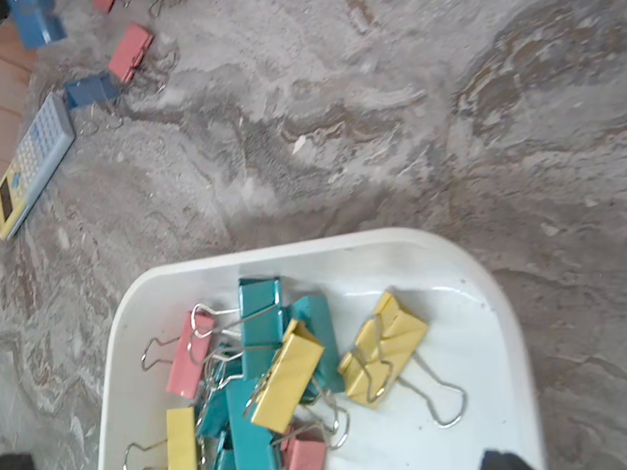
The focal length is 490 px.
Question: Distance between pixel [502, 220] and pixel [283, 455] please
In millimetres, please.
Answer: 172 mm or so.

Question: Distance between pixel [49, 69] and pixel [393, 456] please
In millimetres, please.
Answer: 603 mm or so.

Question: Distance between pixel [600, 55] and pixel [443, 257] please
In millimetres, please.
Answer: 128 mm or so.

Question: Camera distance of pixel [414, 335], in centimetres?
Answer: Roughly 26.0 cm.

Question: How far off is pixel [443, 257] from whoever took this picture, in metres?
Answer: About 0.199 m from the camera.

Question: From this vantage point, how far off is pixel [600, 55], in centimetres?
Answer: 24.0 cm.

